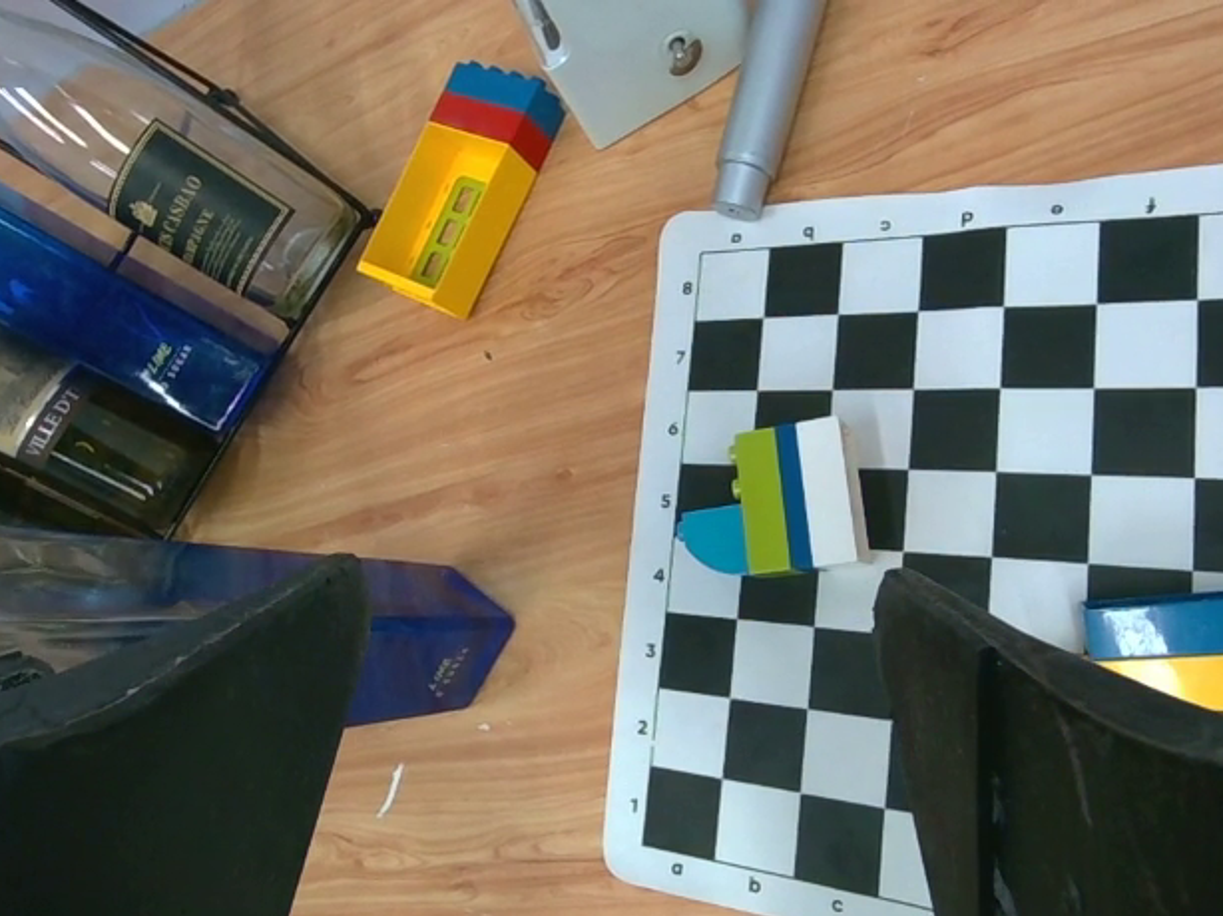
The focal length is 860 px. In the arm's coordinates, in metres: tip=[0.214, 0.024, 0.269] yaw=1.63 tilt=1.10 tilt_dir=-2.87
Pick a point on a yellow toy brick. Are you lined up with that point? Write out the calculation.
Yellow toy brick: pixel (469, 178)
Spot straight below the gripper: (867, 606)
Gap right in the picture ≈ -0.221 m
Gap up in the picture ≈ 0.260 m
Picture right, in the arm's axes = (cos(yaw), sin(yaw)) = (cos(1.63), sin(1.63)) = (-0.059, 0.998)
Picture up, in the arm's axes = (-sin(yaw), cos(yaw)) = (-0.998, -0.059)
Move = gap right × picture right + gap up × picture up = -0.221 × (-0.059, 0.998) + 0.260 × (-0.998, -0.059) = (-0.246, -0.236) m
Goal = tip + move = (0.214, 0.024) + (-0.246, -0.236) = (-0.032, -0.212) m
Length of the move = √((-0.246)² + (-0.236)²) = 0.341 m
Lined up (within 0.02 m)? 0.341 ≥ 0.02, so no
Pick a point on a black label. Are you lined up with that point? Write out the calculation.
Black label: pixel (192, 208)
Spot straight below the gripper: (867, 606)
Gap right in the picture ≈ -0.329 m
Gap up in the picture ≈ 0.217 m
Picture right, in the arm's axes = (cos(yaw), sin(yaw)) = (cos(1.63), sin(1.63)) = (-0.059, 0.998)
Picture up, in the arm's axes = (-sin(yaw), cos(yaw)) = (-0.998, -0.059)
Move = gap right × picture right + gap up × picture up = -0.329 × (-0.059, 0.998) + 0.217 × (-0.998, -0.059) = (-0.197, -0.341) m
Goal = tip + move = (0.214, 0.024) + (-0.197, -0.341) = (0.017, -0.317) m
Length of the move = √((-0.197)² + (-0.341)²) = 0.394 m
Lined up (within 0.02 m)? 0.394 ≥ 0.02, so no
